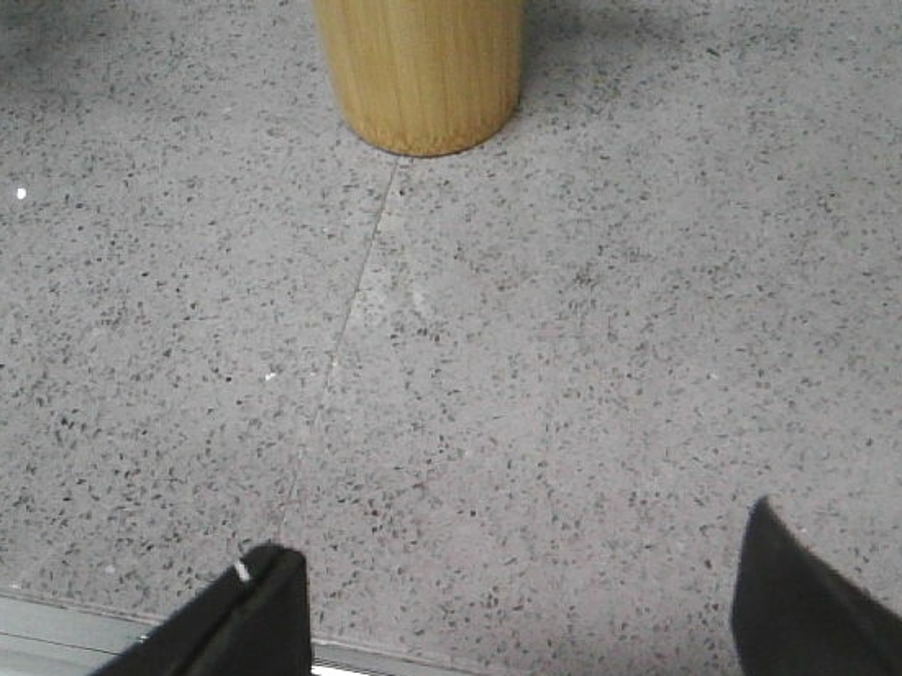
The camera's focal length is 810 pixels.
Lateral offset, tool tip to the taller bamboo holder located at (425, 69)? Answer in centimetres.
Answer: Left: 3.2 centimetres
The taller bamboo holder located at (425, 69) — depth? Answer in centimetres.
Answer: 29.5 centimetres
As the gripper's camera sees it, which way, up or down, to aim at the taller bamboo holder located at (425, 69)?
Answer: Up
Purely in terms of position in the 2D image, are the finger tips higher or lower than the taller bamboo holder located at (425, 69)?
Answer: Lower
